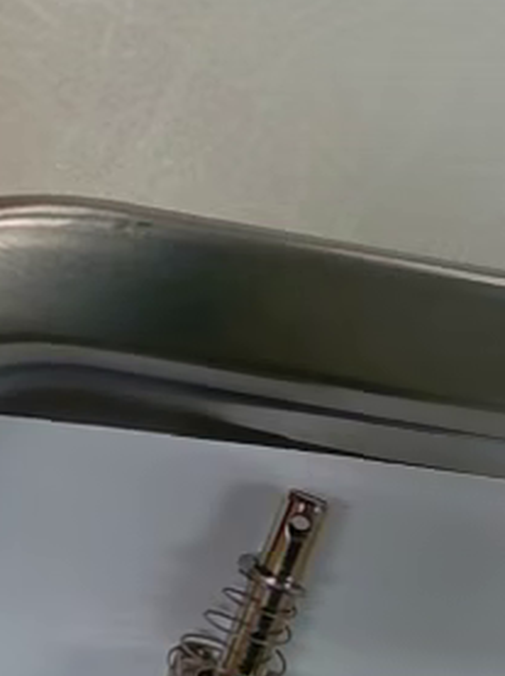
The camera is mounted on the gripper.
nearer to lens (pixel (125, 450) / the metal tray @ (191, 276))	the metal tray @ (191, 276)
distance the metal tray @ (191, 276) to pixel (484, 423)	32 mm
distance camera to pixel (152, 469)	112 mm
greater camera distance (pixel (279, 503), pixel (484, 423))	pixel (279, 503)
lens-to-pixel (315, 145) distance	113 mm
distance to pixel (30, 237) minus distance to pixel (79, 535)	-31 mm
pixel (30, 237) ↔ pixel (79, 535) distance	45 mm
